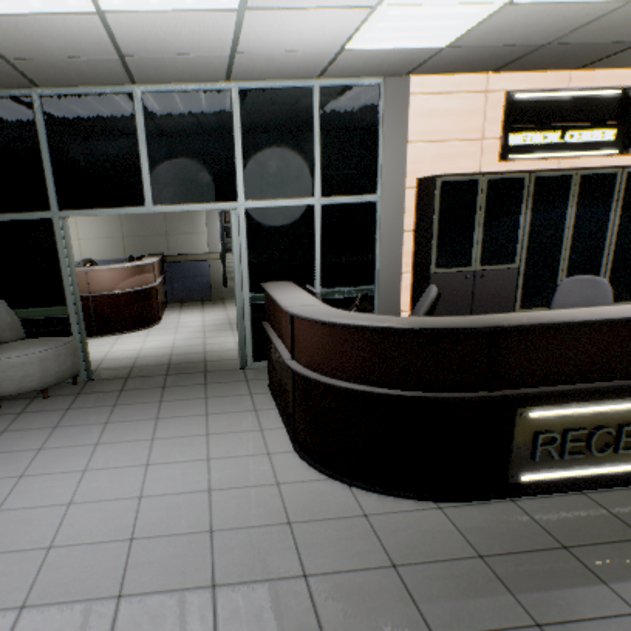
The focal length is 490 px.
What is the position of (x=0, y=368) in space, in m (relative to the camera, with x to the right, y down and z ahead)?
(-3.40, 0.57, 4.90)

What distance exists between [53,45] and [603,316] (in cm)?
455

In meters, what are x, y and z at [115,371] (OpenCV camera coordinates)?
(-2.72, 0.77, 6.31)

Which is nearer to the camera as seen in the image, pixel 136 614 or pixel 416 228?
pixel 136 614

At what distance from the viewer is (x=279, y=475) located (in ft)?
11.9

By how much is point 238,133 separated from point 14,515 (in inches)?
181

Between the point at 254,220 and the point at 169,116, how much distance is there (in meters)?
1.46

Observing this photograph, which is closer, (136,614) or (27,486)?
(136,614)

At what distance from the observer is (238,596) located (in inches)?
93.4

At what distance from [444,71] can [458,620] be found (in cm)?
565

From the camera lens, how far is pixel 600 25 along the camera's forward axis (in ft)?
16.5

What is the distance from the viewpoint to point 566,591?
2.52 meters

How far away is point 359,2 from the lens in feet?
13.0

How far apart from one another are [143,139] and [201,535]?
4.51m

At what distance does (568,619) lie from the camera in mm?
2336

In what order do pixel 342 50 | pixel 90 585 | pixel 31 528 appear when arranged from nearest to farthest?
pixel 90 585 < pixel 31 528 < pixel 342 50

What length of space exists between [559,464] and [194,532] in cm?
243

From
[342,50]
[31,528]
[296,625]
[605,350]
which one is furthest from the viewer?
[342,50]

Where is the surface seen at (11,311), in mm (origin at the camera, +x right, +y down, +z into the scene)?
(-3649, -43, 5538)

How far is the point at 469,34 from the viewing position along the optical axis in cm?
494

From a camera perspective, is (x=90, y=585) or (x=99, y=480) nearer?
(x=90, y=585)

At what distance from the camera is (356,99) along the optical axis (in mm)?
6165

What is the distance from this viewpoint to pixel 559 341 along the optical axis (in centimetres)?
324
